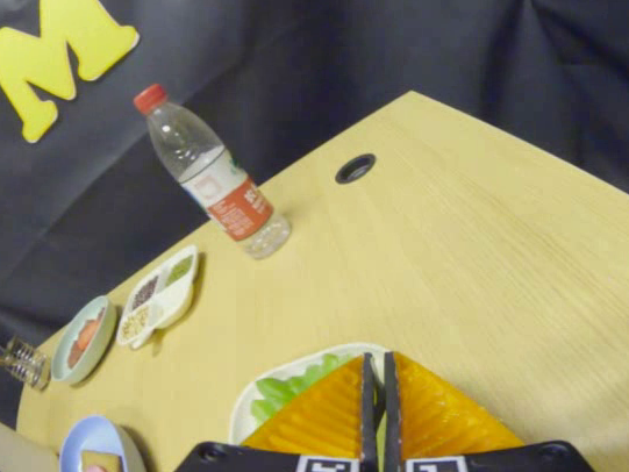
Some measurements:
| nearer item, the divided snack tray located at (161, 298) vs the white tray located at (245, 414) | The white tray |
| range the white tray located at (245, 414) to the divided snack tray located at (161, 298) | 288 mm |
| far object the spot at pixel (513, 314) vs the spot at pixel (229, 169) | The spot at pixel (229, 169) |
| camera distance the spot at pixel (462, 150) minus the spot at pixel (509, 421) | 217 mm |
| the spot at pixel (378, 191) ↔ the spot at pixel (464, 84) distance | 537 mm |
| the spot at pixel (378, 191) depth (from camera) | 400 mm |
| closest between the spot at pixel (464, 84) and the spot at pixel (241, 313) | The spot at pixel (241, 313) |
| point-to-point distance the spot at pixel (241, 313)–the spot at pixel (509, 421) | 275 mm |
